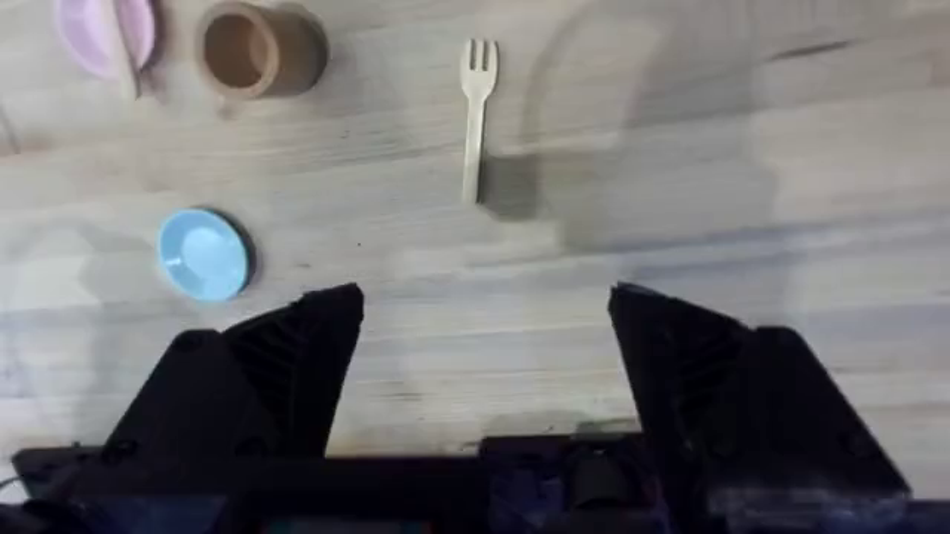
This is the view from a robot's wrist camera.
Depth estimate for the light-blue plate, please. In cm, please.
about 44.9 cm
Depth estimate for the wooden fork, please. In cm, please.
about 37.7 cm
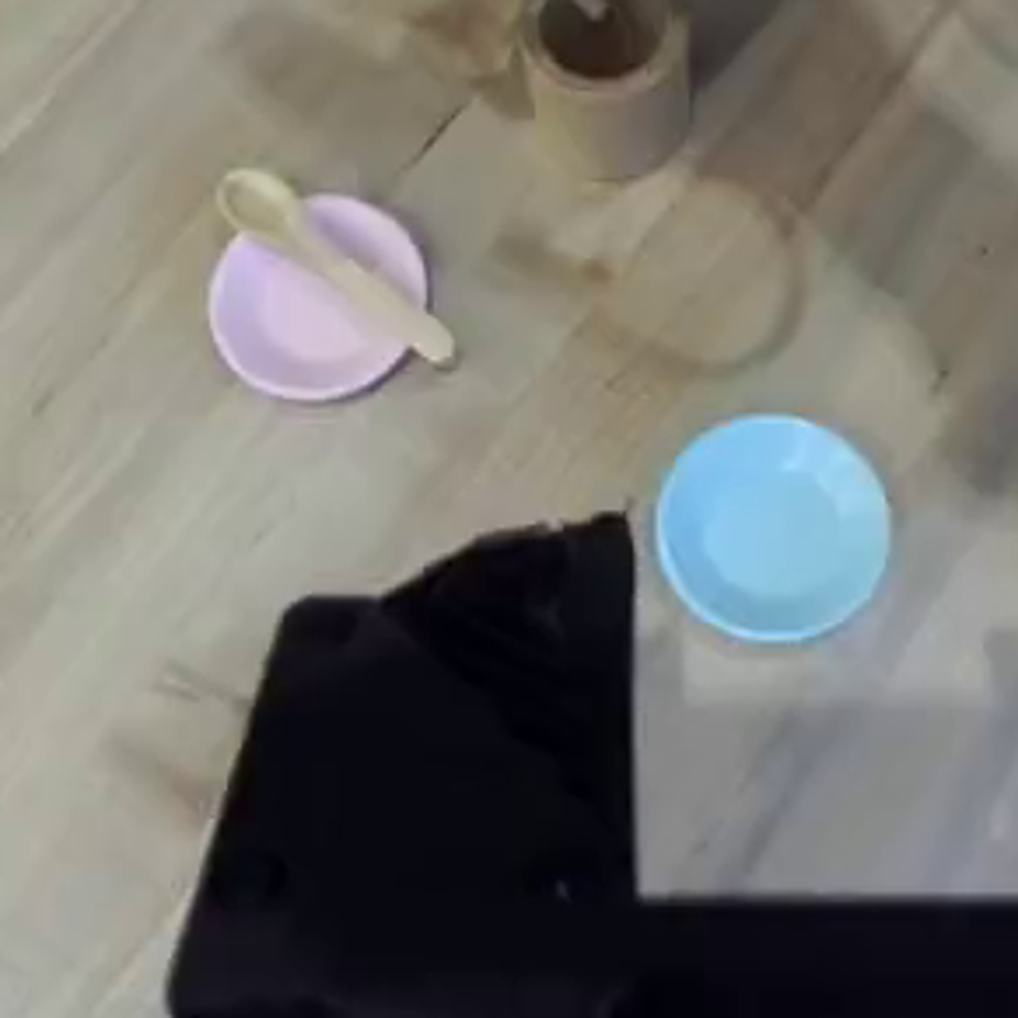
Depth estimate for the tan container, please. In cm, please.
about 47.2 cm
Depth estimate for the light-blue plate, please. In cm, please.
about 43.7 cm
